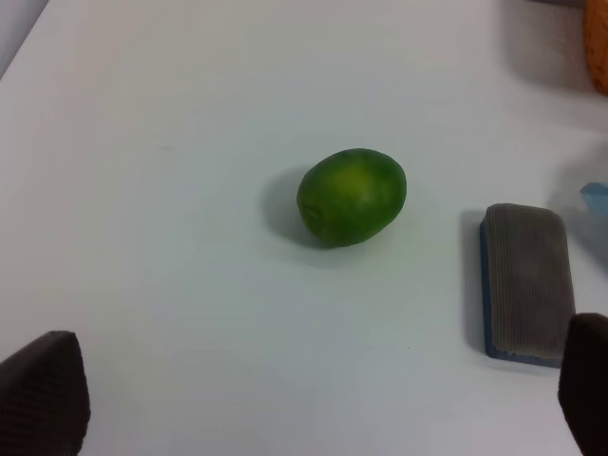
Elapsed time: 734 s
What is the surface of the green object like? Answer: It is smooth and slightly shiny, with subtle mottling.
Which is the more distant of pixel (526,328) and pixel (25,351)? Answer: Pixel (526,328).
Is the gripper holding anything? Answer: No, it's empty.
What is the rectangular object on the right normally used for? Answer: It looks like a board eraser, normally used for wiping a whiteboard clean.
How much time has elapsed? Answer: 734 seconds have elapsed.
